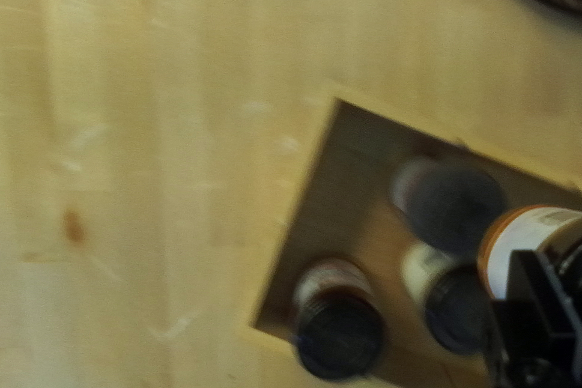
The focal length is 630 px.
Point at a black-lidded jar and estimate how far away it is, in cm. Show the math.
Pixel: (338, 323)
Edges: (294, 318), (382, 318)
Span in the image = 382 - 294 = 88 px
True span ≈ 4.1 cm
Depth = focal length * true span / span in the image = 630 * 4.1 / 88 = 29.4 cm
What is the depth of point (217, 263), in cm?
39.7
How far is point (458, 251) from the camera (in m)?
0.289
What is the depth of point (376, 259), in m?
0.401
